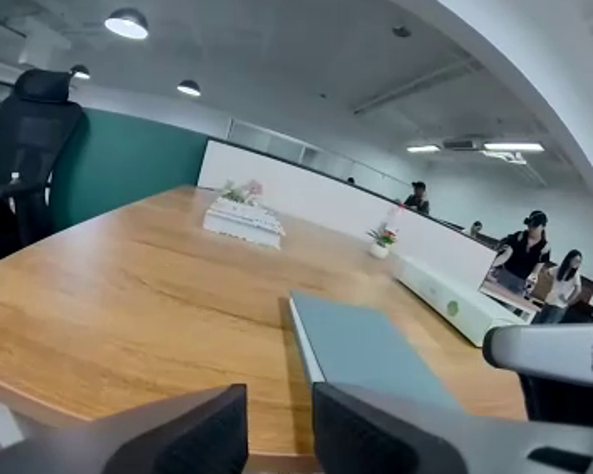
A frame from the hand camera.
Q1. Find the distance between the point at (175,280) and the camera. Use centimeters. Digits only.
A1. 25.9

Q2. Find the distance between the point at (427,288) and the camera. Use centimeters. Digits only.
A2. 52.1

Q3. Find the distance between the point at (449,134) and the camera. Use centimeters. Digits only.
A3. 524.2

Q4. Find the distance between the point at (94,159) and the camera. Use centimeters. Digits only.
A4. 90.5

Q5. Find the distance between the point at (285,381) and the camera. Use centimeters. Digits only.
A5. 17.6

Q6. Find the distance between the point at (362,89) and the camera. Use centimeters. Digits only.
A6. 484.5

